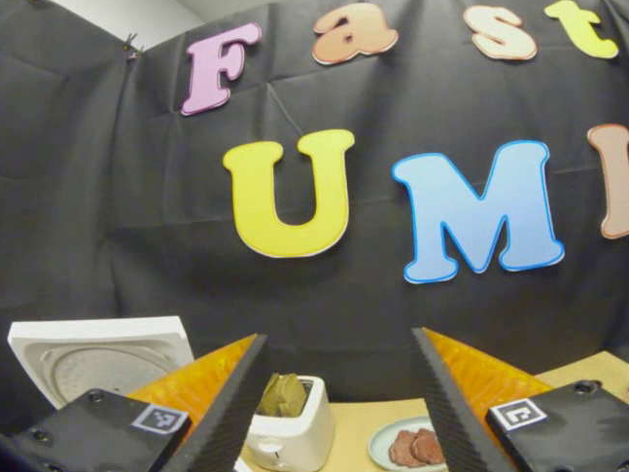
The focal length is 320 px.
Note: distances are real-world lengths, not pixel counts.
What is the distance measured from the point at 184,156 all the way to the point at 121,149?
319 millimetres

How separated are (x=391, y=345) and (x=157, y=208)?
0.78m

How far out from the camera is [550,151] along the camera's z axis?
54.1 cm

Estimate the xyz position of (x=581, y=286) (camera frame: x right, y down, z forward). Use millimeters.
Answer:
(631, 162, 531)

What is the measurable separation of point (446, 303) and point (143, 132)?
1.08m

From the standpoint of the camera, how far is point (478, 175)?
0.60 meters

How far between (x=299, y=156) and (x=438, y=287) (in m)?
0.49

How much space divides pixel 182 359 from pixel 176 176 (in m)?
0.66

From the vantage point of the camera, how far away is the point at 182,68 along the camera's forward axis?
871mm

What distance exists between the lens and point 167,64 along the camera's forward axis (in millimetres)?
892

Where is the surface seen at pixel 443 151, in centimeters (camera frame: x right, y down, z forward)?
(29.0, -21.2, 62.8)

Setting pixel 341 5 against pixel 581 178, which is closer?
pixel 581 178

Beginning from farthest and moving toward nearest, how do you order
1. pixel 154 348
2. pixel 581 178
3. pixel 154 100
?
1. pixel 154 100
2. pixel 581 178
3. pixel 154 348

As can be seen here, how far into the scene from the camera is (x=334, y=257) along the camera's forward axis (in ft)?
2.33

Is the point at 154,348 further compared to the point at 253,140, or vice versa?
the point at 253,140

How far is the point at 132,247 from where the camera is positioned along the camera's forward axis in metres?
0.88

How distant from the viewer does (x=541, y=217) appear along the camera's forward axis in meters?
0.55

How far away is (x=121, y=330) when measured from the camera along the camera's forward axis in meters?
0.31

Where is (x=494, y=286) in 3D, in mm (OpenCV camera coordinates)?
(398, 139, 606)

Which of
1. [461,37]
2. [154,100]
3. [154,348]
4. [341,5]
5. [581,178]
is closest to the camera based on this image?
[154,348]

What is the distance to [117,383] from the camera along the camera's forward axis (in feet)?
1.00

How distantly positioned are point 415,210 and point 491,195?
0.581 ft

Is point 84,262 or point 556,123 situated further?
point 84,262
